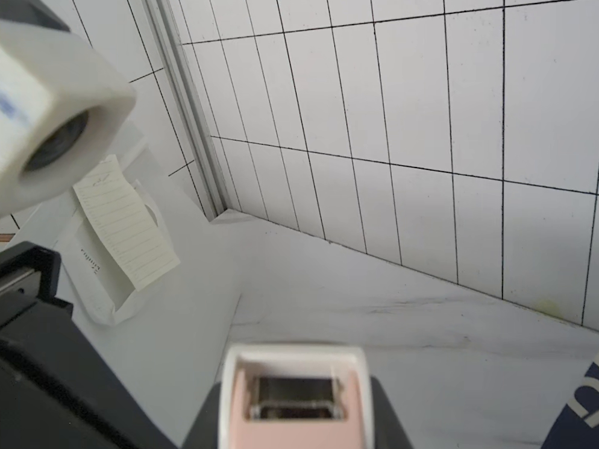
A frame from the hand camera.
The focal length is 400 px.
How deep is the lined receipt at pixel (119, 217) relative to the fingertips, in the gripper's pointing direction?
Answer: Roughly 27.7 centimetres.
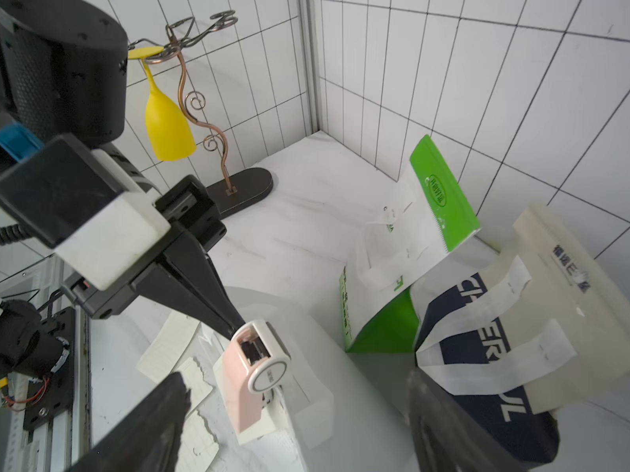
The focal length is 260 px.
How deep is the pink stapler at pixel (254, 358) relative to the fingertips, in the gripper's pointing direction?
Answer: Roughly 3.7 centimetres.
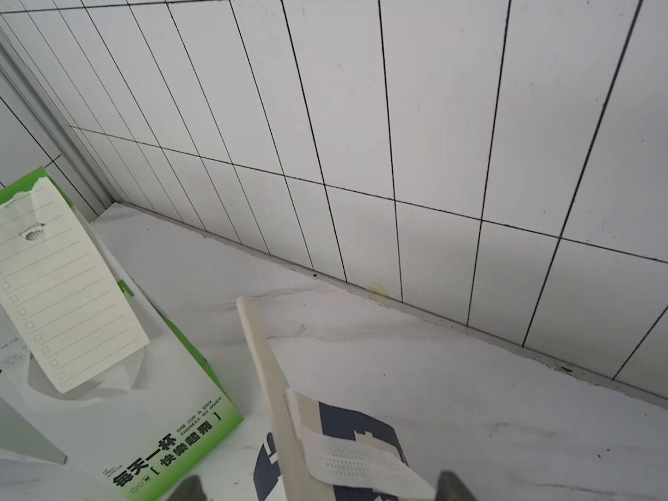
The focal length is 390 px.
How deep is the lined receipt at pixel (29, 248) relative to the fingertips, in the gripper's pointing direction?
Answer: Roughly 18.8 centimetres.
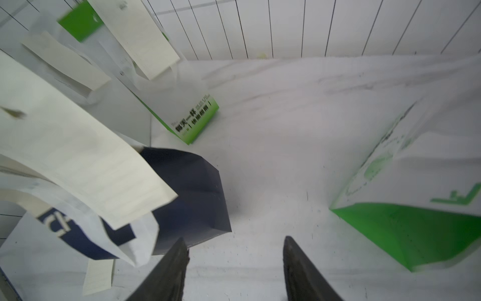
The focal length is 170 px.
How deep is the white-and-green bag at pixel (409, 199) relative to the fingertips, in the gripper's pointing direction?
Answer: Roughly 3.7 centimetres.
